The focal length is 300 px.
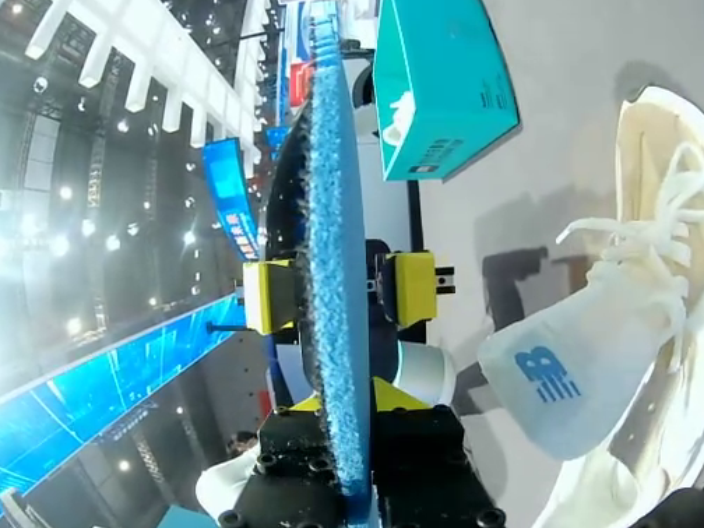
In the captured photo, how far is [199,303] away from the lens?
592.0cm

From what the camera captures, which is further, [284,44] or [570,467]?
[284,44]

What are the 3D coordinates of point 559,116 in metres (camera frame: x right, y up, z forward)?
(0.209, 0.153, 0.219)

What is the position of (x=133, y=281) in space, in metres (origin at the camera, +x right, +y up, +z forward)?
(-3.970, -0.280, 4.301)

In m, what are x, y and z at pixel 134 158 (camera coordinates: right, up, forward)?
(-4.101, 2.016, 4.220)

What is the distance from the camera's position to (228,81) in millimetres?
6173

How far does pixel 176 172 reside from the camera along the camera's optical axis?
5309 mm

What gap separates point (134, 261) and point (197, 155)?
2857mm

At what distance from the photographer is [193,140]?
5681mm

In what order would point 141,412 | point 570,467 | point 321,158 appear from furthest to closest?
point 141,412
point 570,467
point 321,158

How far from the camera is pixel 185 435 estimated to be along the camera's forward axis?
16.056 ft

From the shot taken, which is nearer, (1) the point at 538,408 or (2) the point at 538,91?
(1) the point at 538,408

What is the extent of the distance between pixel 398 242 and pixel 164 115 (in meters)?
5.777

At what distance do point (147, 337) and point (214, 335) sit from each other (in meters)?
1.840

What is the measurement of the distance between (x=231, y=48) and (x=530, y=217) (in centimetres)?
884.5

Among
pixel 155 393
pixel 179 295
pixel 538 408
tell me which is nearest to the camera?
pixel 538 408

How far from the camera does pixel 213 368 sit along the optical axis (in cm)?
601.3

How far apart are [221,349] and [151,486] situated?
12.032 feet

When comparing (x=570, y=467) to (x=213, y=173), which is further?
(x=213, y=173)

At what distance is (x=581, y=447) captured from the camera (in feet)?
0.216

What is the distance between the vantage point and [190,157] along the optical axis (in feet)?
18.477

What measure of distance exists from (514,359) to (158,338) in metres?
6.025

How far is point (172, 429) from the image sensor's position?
15.126 ft
